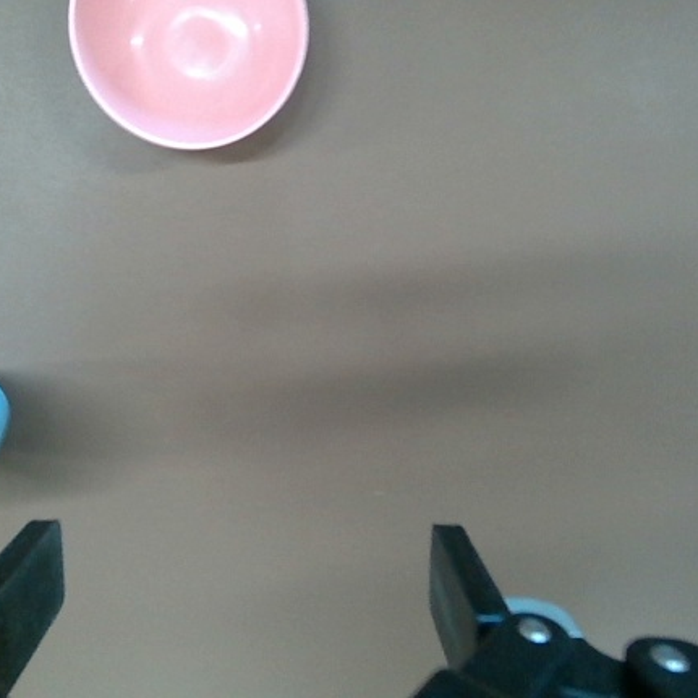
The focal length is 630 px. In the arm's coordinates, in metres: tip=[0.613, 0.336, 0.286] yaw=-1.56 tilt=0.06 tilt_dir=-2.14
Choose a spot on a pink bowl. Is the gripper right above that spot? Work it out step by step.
Pink bowl: pixel (187, 8)
Going straight down, the gripper lands at: (255, 335)
Gap right in the image ≈ -0.038 m
Gap up in the image ≈ 0.215 m
Image right, in the arm's axes = (cos(yaw), sin(yaw)) = (cos(-1.56), sin(-1.56)) = (0.011, -1.000)
Image up, in the arm's axes = (-sin(yaw), cos(yaw)) = (1.000, 0.011)
Move = gap right × image right + gap up × image up = -0.038 × (0.011, -1.000) + 0.215 × (1.000, 0.011) = (0.215, 0.040) m
New position = tip + move = (0.613, 0.336) + (0.215, 0.040) = (0.828, 0.376) m
Distance to move = √(0.215² + 0.040²) = 0.219 m
Lined up (within 0.02 m)? 0.219 ≥ 0.02, so no
